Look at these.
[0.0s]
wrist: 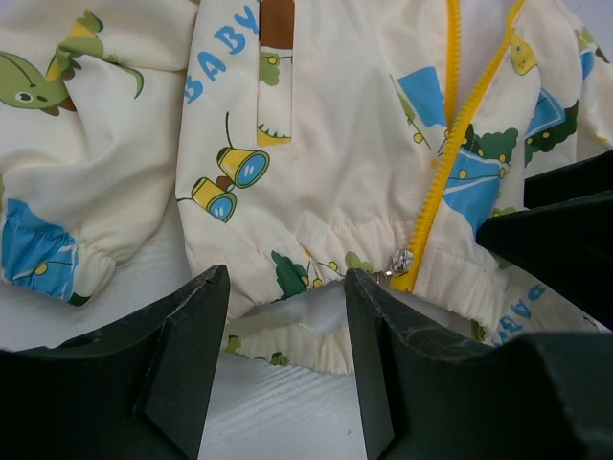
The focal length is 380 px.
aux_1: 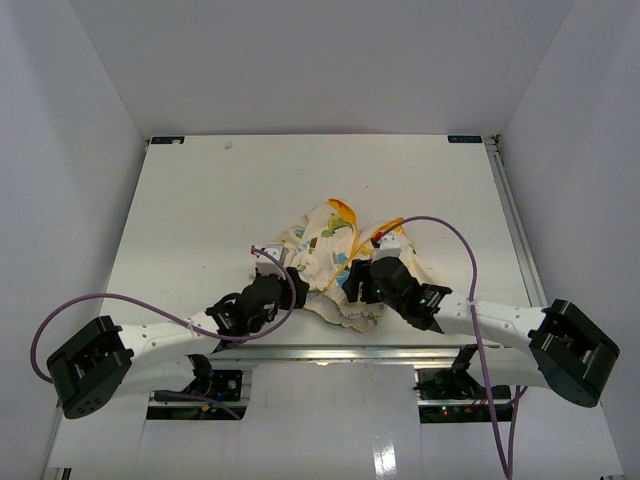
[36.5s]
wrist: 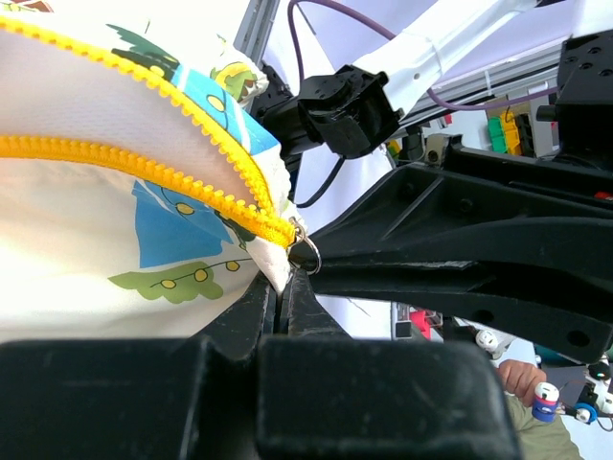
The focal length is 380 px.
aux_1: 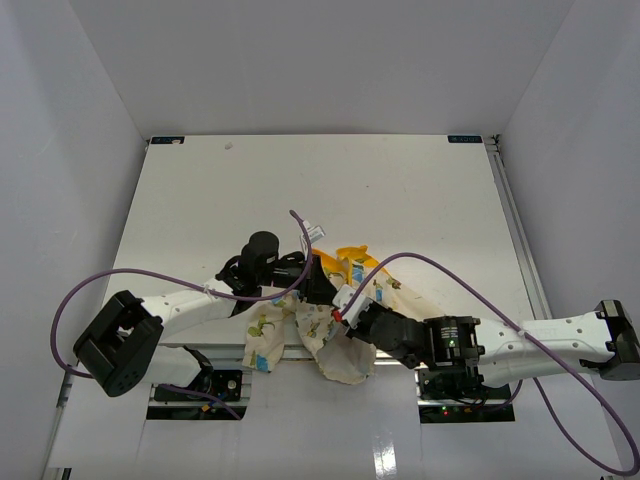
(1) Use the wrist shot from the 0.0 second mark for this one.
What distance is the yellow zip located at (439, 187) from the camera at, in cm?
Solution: 18.7
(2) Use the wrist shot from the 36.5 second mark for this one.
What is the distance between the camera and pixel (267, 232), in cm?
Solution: 12.4
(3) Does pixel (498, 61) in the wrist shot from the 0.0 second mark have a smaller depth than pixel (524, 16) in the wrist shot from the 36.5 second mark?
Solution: Yes.
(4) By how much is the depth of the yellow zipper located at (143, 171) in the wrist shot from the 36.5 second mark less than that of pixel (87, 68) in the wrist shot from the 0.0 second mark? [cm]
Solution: 5.1
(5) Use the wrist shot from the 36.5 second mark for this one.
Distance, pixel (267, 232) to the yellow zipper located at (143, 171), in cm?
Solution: 4.4
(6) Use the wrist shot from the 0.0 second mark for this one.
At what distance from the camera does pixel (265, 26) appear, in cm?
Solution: 18.6
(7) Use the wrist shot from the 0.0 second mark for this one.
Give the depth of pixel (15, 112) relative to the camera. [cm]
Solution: 16.6
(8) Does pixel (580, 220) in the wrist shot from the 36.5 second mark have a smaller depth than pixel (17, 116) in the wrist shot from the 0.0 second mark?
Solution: Yes.
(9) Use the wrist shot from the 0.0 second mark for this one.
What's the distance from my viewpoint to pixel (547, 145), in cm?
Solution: 25.5
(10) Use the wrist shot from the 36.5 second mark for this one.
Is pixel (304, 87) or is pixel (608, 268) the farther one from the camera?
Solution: pixel (304, 87)
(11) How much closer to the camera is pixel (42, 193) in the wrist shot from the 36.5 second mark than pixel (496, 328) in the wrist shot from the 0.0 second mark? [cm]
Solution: 5.0
